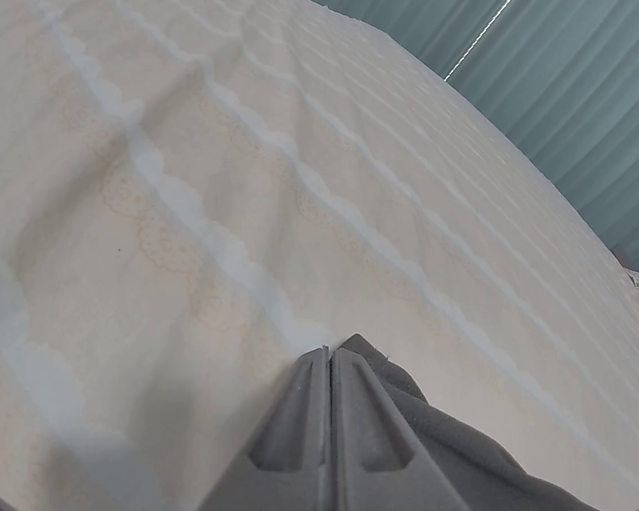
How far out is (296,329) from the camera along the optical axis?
114 millimetres

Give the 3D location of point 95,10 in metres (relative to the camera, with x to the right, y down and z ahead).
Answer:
(-0.181, -0.181, 0.145)

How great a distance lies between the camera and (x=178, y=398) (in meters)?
0.080

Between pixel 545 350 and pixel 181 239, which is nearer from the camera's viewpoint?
pixel 181 239

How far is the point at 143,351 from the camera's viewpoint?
0.266 ft

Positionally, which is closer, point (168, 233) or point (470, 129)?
point (168, 233)

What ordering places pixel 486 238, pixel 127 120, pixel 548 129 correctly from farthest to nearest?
pixel 548 129
pixel 486 238
pixel 127 120

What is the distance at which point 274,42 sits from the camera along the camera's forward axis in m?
0.267

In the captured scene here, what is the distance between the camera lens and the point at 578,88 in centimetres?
91.5

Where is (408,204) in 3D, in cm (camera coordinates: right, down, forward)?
(6.5, -3.7, 20.9)

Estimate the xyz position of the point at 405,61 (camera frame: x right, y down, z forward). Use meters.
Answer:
(0.243, -0.542, 0.696)

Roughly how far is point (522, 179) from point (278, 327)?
68.3 centimetres

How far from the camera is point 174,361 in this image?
0.085 metres

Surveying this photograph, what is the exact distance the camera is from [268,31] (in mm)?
280

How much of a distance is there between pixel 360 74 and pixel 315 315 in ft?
1.192

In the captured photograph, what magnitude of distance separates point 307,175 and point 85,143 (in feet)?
0.375

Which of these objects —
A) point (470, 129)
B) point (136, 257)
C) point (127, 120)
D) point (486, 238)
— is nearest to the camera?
point (136, 257)

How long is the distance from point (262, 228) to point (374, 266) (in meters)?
0.062

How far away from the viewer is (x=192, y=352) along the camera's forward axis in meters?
0.089

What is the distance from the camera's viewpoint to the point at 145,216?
0.338 feet

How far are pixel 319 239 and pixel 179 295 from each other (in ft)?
0.236

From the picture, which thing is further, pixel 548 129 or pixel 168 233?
pixel 548 129

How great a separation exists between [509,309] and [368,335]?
145 millimetres
